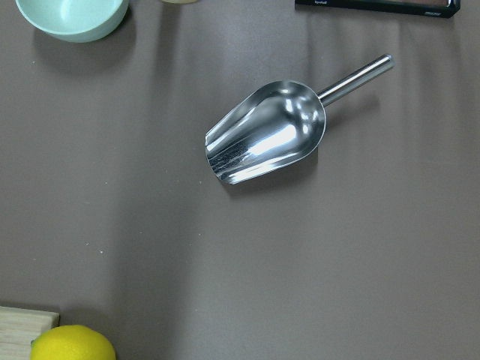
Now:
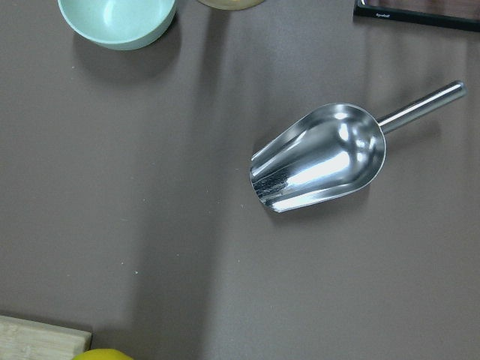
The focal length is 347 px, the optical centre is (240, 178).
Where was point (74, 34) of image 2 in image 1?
[33, 30]
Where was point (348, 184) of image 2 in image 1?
[295, 154]
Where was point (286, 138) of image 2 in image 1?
[238, 115]
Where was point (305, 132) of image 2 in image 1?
[254, 108]
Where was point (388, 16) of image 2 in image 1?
[325, 2]
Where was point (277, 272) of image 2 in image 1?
[236, 242]
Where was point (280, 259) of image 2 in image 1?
[239, 230]
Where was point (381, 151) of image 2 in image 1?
[322, 121]
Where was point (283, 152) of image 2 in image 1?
[235, 128]
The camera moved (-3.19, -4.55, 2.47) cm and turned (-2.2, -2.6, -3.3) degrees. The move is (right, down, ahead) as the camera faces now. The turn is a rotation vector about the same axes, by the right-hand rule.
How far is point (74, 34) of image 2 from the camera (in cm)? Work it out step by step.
Same point in image 1: (33, 30)
Lens distortion: small
Corrected for the turn = (33, 30) rotated by (2.2, 2.6, 3.3) degrees = (59, 7)
Disparity in y = 7 − 34 = -27 px
Pixels from centre = 7 − 178 = -171 px
Depth = (focal length × move down − pixels from centre × move ahead) / disparity = (347 × (-4.55) − (-171) × 2.47) / (-27) = (-1578.85 − (-422.37)) / (-27) = -1156.48 / (-27) = 42.8 cm
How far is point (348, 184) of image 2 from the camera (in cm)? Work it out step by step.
Same point in image 1: (295, 154)
Lens distortion: small
Corrected for the turn = (295, 154) rotated by (2.2, 2.6, 3.3) degrees = (313, 144)
Disparity in y = 144 − 184 = -40 px
Pixels from centre = 144 − 178 = -34 px
Depth = (focal length × move down − pixels from centre × move ahead) / disparity = (347 × (-4.55) − (-34) × 2.47) / (-40) = (-1578.85 − (-83.98)) / (-40) = -1494.87 / (-40) = 37.4 cm
